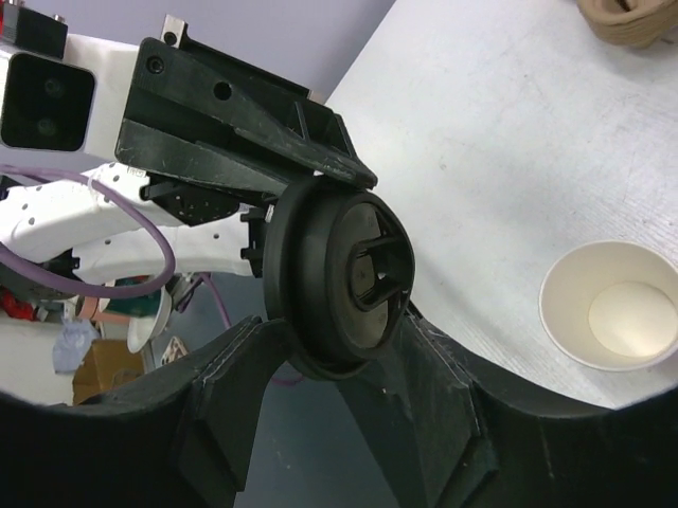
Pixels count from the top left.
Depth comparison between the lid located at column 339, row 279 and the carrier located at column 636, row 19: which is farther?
the carrier
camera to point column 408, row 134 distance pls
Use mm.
561 mm
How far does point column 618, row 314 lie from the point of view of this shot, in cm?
34.5 cm
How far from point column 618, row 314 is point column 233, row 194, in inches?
12.8 in
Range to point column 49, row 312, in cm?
287.6 cm
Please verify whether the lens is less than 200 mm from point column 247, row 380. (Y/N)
Y
